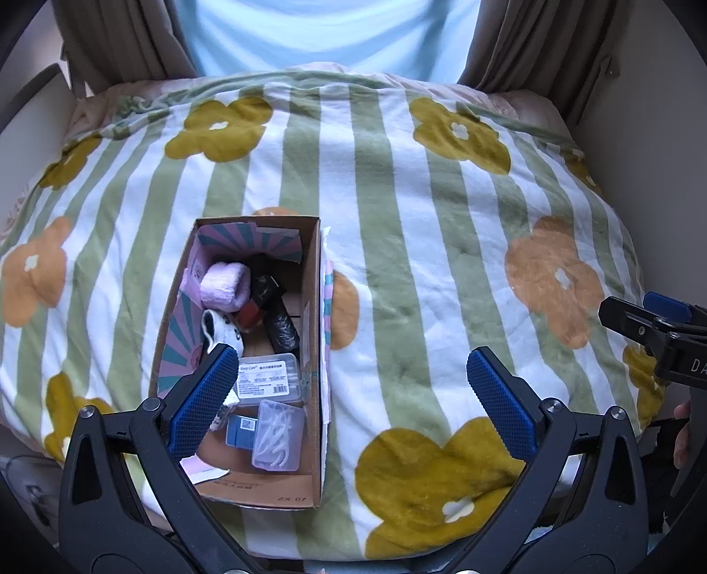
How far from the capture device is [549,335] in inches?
14.45

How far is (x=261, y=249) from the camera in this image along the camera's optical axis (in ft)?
1.19

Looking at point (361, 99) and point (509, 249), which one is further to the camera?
point (361, 99)

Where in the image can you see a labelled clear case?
(267, 377)

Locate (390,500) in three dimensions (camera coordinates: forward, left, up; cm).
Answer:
(22.9, -4.4, -26.9)

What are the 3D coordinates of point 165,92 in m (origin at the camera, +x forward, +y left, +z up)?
(0.566, 0.590, 0.562)

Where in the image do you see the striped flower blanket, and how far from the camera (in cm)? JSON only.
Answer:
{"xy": [397, 265], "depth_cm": 41.5}

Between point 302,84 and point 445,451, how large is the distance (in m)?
0.79

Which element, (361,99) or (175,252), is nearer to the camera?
(175,252)

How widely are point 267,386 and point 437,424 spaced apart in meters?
0.21

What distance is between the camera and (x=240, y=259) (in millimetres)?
379

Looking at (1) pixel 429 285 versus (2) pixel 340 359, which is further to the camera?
(1) pixel 429 285

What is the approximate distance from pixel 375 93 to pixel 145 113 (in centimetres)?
68.0

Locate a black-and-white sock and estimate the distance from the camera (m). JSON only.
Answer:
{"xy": [218, 330], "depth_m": 0.293}

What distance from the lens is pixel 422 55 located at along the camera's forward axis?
782mm

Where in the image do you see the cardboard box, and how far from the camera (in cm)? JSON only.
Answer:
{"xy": [311, 336], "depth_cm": 25.7}

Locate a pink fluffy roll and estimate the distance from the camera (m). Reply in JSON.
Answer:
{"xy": [223, 284], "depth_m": 0.304}

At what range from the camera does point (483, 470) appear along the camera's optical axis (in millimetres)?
227

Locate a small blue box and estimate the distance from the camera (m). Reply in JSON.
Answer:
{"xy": [240, 430], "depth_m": 0.236}

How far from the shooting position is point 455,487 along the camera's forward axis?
223mm

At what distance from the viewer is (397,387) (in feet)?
1.07

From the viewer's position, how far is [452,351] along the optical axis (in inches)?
14.04

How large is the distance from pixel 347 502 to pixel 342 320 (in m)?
0.24
